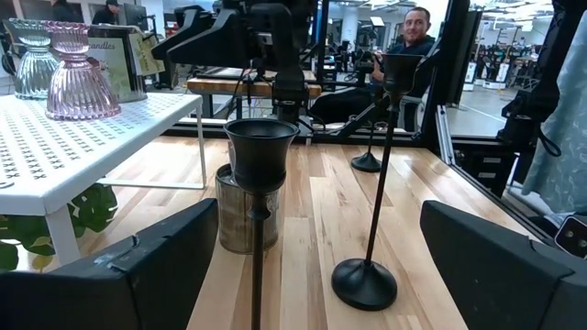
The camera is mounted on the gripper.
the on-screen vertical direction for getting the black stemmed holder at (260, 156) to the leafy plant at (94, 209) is down
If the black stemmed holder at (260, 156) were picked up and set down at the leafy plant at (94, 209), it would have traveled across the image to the left.
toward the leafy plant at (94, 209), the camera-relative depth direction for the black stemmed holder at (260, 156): farther
